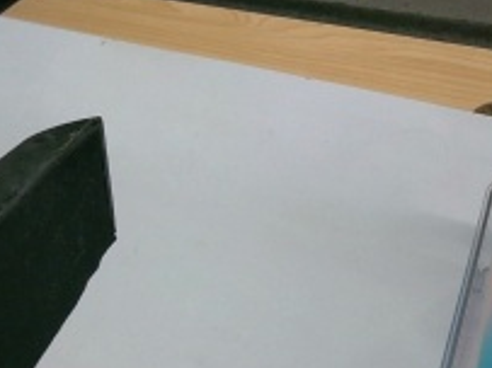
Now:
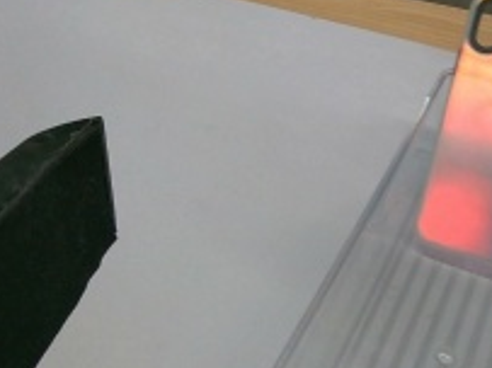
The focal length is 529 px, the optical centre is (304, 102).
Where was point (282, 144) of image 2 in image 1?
[289, 261]
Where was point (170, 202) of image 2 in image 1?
[159, 360]
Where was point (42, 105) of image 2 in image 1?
out of view
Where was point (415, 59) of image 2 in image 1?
[434, 126]
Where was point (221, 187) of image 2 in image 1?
[221, 333]
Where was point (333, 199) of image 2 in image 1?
[361, 341]
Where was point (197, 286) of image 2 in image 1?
out of view
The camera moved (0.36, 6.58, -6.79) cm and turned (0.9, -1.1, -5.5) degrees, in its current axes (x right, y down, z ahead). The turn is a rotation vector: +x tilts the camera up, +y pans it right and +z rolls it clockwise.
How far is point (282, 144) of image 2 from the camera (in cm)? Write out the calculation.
Same point in image 1: (289, 261)
Lens distortion: small
With the camera's turn undone = (289, 261) rotated by (-0.9, 1.1, 5.5) degrees = (283, 268)
Shift in y = 268 - 144 = 124 px
Pixels from centre = 268 - 102 = 166 px
Depth = (focal length · move down - pixels from centre · move ahead) / shift = (529 · 6.58 - 166 · (-6.79)) / 124 = (3480.82 - (-1127.14)) / 124 = 4607.96 / 124 = 37.2 cm
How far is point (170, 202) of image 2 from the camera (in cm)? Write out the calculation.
Same point in image 1: (159, 360)
Lens distortion: small
With the camera's turn undone = (159, 360) rotated by (-0.9, 1.1, 5.5) degrees = (144, 354)
Shift in y = 354 - 202 = 152 px
Pixels from centre = 354 - 102 = 252 px
Depth = (focal length · move down - pixels from centre · move ahead) / shift = (529 · 6.58 - 252 · (-6.79)) / 152 = (3480.82 - (-1711.08)) / 152 = 5191.9 / 152 = 34.2 cm
